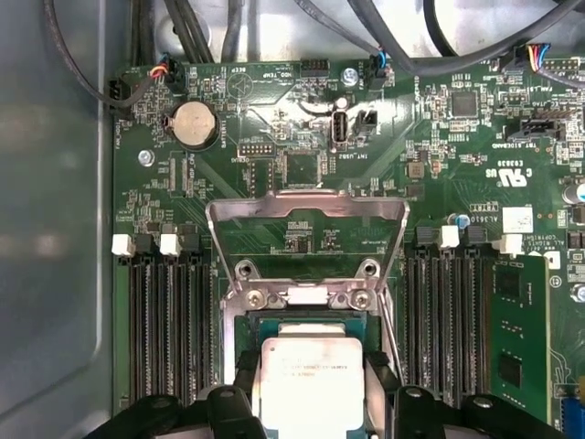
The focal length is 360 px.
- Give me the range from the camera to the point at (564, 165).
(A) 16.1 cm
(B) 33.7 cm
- A
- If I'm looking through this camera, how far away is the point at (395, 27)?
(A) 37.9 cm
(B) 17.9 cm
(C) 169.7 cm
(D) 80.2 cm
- B
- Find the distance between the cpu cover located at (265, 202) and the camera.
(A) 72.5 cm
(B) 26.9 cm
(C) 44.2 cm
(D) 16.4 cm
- D
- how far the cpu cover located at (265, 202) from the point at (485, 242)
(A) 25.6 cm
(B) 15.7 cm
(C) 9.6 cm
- C
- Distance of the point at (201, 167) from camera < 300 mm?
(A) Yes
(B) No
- A
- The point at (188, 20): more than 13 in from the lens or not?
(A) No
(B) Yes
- A
